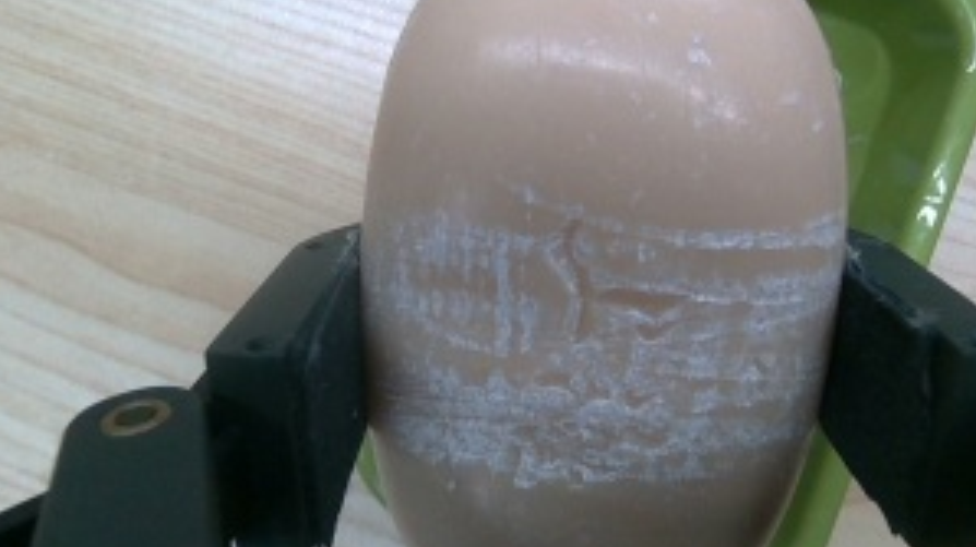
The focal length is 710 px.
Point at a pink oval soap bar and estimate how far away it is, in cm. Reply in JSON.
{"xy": [607, 204], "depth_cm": 6.5}
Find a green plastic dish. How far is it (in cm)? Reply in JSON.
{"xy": [895, 1], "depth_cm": 13.3}
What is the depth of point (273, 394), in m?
0.064
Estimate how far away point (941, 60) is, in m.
0.133
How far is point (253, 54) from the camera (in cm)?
15.9
